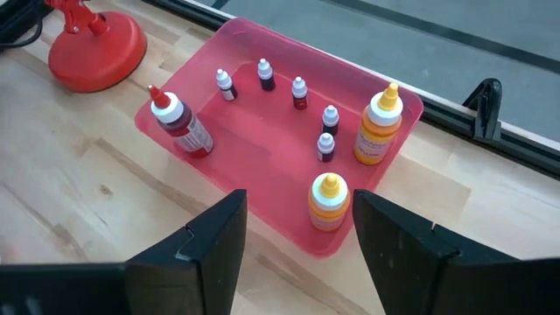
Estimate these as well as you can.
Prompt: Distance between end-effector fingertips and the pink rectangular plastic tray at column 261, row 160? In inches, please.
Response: 9.3 in.

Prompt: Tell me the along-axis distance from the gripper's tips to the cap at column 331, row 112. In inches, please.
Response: 8.2 in.

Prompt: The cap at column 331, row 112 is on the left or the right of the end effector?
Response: Right.

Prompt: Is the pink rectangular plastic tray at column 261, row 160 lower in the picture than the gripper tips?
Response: No.

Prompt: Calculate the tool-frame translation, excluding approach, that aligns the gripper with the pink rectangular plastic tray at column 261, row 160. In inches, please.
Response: Left 1.3 in, down 2.8 in.

